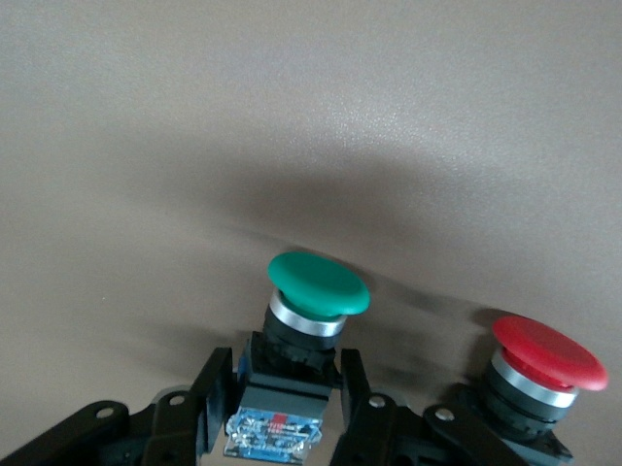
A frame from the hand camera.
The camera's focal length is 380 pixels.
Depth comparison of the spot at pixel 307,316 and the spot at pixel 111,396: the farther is the spot at pixel 111,396.
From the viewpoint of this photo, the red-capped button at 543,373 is 12.7 centimeters away.
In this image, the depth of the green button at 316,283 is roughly 13.3 centimeters.
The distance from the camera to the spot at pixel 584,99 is 13.5 centimeters.
